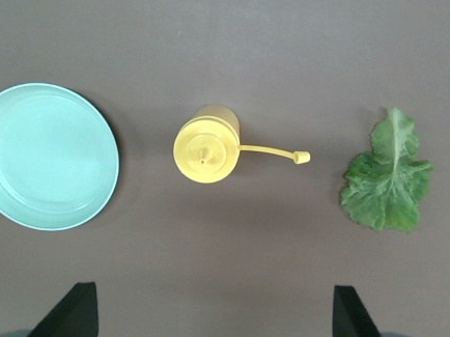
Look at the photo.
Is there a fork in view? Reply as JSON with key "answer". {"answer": "no"}
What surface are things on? A plain grey surface
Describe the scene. A turquoise round dish, a yellow container with a thin arm sticking out of its side, and a green lettuce leaf are laid out from left to right on a plain grey surface. Two dark gripper fingers show at the bottom edge.
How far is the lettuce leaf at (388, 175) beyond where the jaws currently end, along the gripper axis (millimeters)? 364
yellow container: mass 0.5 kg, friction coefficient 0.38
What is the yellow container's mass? 0.5 kg
